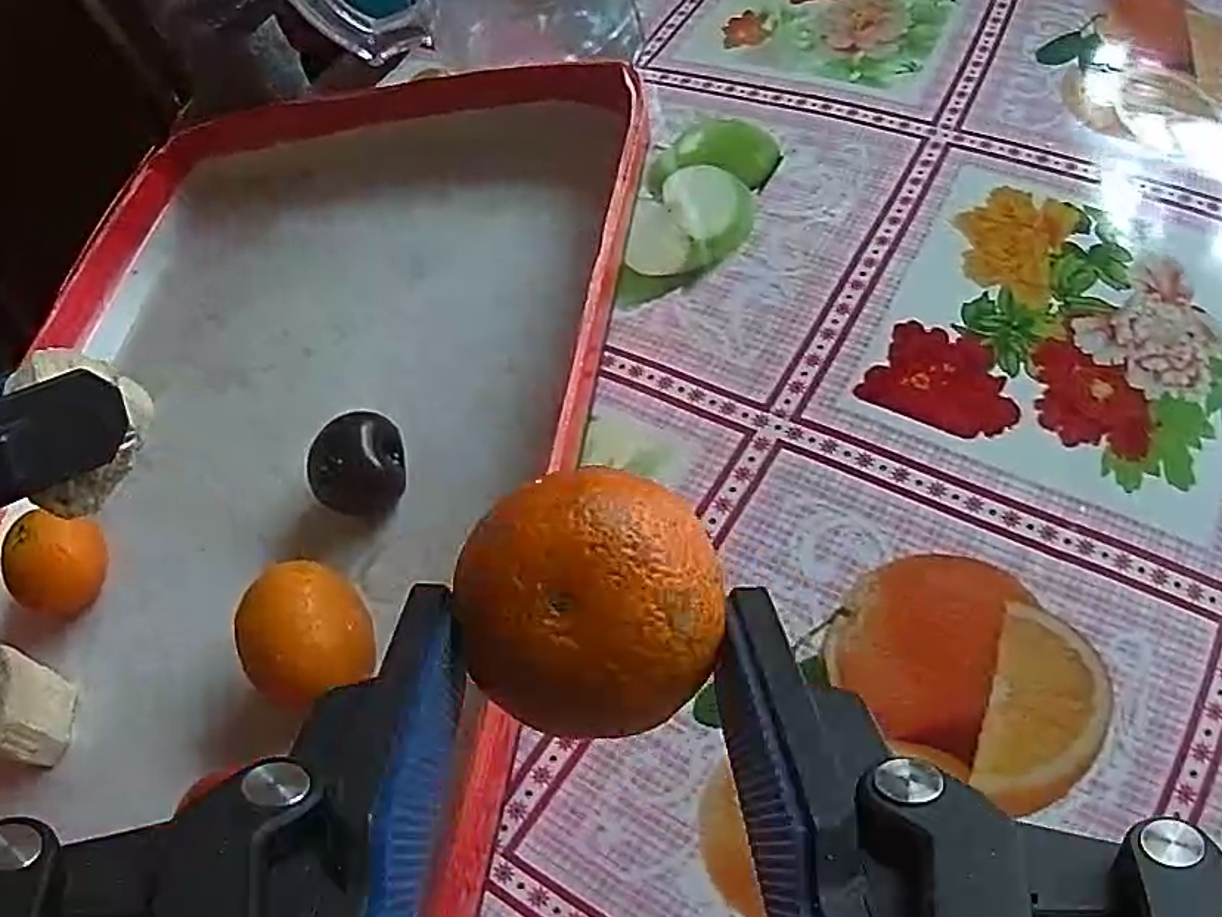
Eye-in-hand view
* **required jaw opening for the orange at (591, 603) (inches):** 1.3
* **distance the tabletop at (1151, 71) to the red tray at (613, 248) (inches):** 7.9
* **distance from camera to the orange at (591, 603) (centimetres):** 10.4
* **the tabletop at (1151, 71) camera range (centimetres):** 25.5
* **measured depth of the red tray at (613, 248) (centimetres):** 23.4
